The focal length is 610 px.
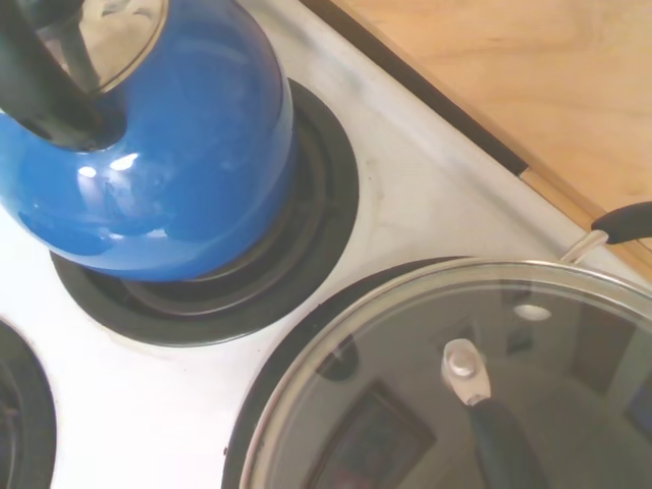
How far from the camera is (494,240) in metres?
0.34

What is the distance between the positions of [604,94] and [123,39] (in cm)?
26.8

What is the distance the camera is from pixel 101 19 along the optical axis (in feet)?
0.78

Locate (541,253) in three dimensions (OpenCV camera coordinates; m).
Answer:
(0.111, 0.003, 0.329)

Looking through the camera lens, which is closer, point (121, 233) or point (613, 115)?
point (121, 233)

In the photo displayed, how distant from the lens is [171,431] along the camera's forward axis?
1.015 ft

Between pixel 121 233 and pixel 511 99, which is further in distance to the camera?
pixel 511 99

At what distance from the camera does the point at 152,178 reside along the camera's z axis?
249 mm

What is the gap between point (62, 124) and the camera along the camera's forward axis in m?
0.21

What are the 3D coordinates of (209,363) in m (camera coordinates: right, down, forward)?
(-0.066, 0.060, 0.321)

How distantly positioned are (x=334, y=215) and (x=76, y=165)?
0.14 metres

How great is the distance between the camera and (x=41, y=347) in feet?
1.08

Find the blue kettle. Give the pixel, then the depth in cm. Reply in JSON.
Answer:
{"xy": [154, 154], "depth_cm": 24.4}

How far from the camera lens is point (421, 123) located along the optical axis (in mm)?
361

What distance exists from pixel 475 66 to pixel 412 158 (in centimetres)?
7.2

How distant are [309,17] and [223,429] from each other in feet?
0.85

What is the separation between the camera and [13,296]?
0.34m
